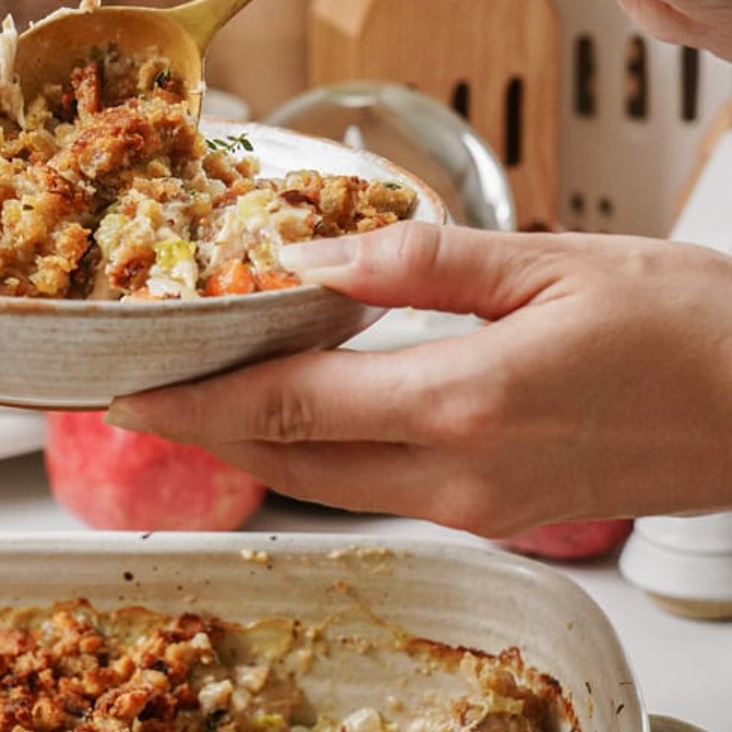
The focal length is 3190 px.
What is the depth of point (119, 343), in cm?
84.2
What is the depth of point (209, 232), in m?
0.89
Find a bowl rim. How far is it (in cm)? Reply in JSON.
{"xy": [24, 304], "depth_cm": 84.1}
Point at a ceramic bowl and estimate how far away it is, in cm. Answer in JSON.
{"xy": [20, 325], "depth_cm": 84.2}
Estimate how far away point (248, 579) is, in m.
1.02
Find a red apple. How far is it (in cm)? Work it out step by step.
Position in the image: (143, 480)
Edges: (44, 453), (254, 508)
Size in the image = √((254 − 44)² + (508 − 453)²) = 217 px
True size ≈ 8.2 cm
Depth = focal length × true size ÷ size in the image = 3190 × 8.2 ÷ 217 = 120.5 cm
